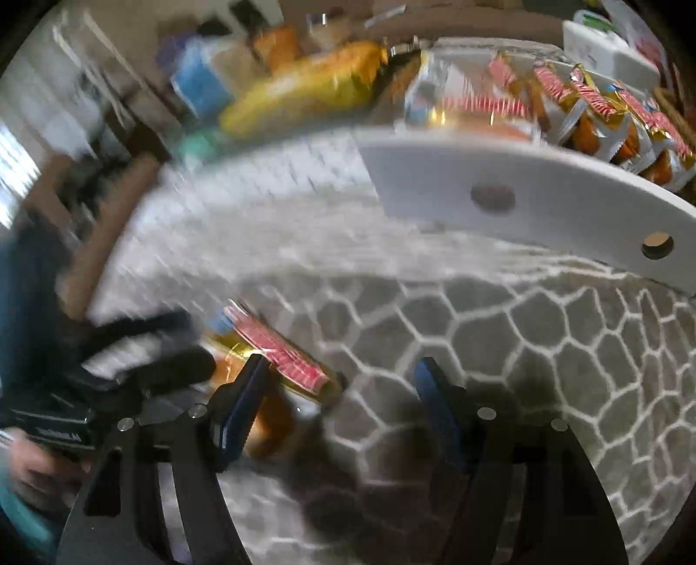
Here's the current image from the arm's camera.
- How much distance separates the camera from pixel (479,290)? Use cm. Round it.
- 13 cm
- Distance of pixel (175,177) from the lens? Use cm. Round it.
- 40 cm
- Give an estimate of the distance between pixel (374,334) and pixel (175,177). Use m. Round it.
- 0.47 m
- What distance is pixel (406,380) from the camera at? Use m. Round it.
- 0.13 m
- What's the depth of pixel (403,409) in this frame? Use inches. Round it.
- 5 in
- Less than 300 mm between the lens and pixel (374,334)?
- yes
